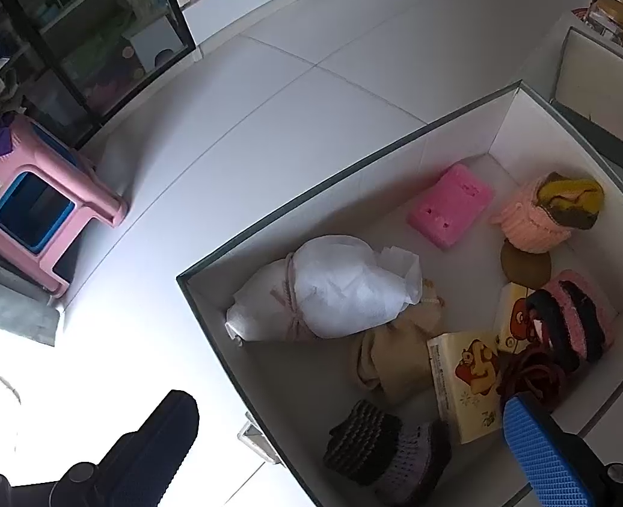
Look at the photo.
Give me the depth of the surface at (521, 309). Estimated at 22.4 centimetres.
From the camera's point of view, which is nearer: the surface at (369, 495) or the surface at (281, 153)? The surface at (369, 495) is the nearer one.
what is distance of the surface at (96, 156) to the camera About 110.4 centimetres.
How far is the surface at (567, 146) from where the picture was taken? Roughly 21.4 centimetres.
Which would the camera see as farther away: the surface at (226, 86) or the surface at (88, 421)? My answer is the surface at (226, 86).
